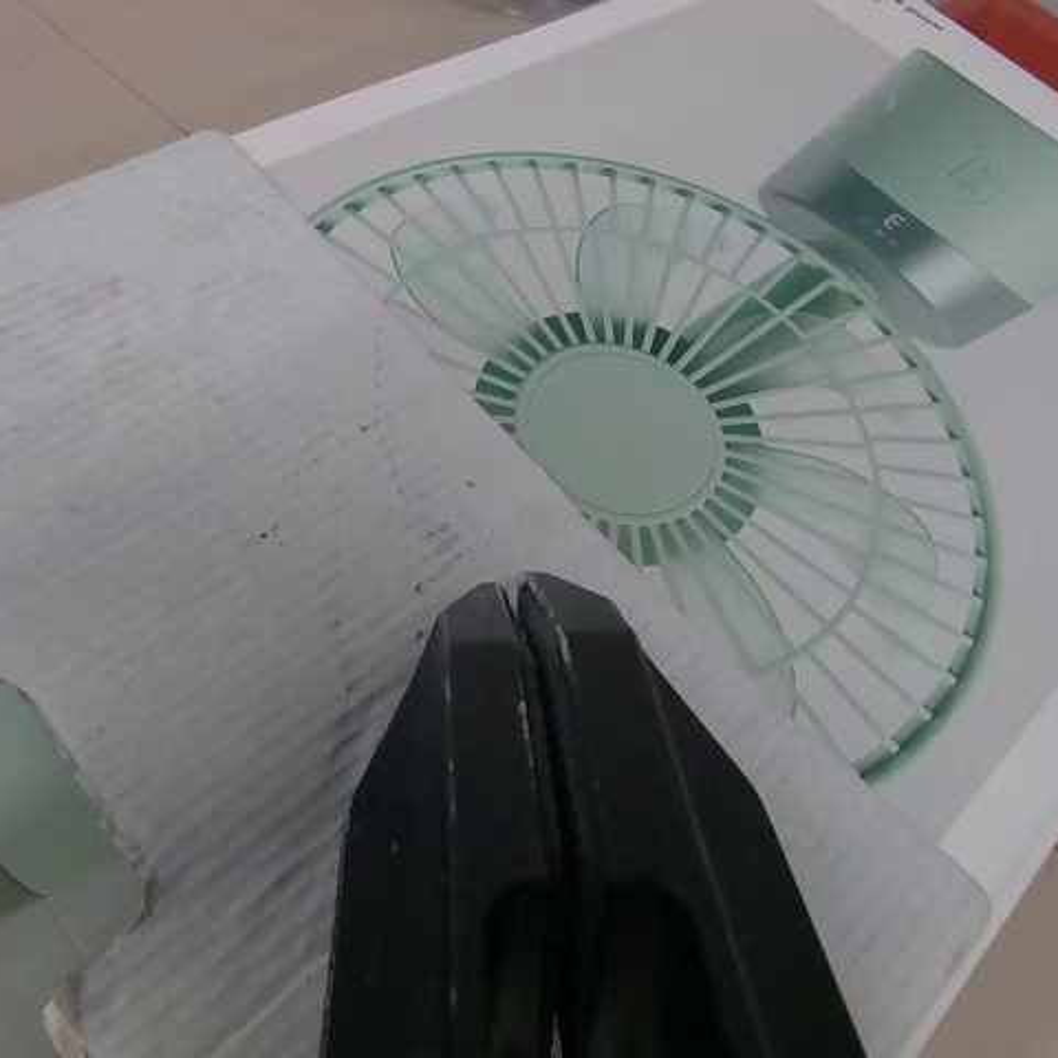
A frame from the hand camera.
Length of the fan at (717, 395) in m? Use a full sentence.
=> A ruler laid along the fan at (717, 395) would read about 0.104 m.
